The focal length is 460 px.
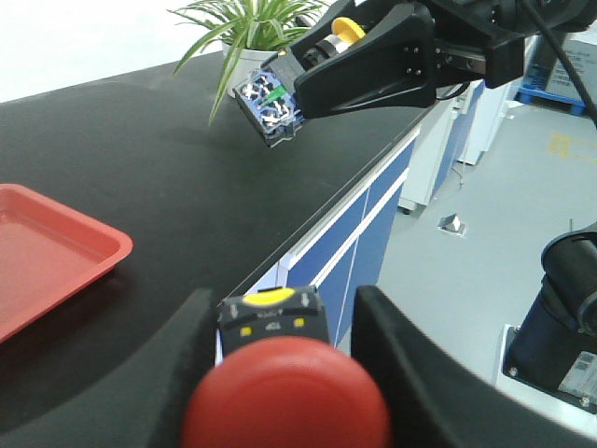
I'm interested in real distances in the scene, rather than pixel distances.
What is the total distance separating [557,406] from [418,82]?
17.34 inches

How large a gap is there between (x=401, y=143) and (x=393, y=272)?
3.040 feet

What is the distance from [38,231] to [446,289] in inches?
63.82

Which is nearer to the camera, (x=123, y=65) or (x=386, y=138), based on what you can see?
(x=386, y=138)

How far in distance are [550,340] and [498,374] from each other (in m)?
0.086

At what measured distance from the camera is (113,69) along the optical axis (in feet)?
3.985

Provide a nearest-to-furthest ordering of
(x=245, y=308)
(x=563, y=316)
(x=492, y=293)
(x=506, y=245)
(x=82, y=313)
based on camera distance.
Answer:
(x=245, y=308), (x=563, y=316), (x=82, y=313), (x=492, y=293), (x=506, y=245)

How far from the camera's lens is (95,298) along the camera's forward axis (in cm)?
53.3

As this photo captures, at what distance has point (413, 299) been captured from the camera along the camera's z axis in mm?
1802

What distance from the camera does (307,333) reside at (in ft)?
0.300

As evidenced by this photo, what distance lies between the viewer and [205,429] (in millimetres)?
62

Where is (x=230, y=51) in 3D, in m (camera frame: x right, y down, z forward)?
(-0.121, -0.332, 0.995)

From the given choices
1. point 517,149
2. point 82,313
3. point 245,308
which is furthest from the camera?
point 517,149

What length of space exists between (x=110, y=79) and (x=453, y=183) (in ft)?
6.778

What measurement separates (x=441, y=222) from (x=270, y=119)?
7.177ft

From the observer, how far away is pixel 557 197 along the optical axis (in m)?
2.684

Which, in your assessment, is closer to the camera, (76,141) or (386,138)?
(76,141)

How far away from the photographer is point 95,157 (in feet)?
2.690

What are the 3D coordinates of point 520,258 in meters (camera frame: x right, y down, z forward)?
(1.073, 0.241, 2.123)

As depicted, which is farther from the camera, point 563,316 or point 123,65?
point 123,65

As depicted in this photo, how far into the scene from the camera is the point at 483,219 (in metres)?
2.371

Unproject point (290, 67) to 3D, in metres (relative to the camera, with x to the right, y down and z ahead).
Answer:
(0.002, -0.075, 0.252)

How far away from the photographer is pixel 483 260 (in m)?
2.067
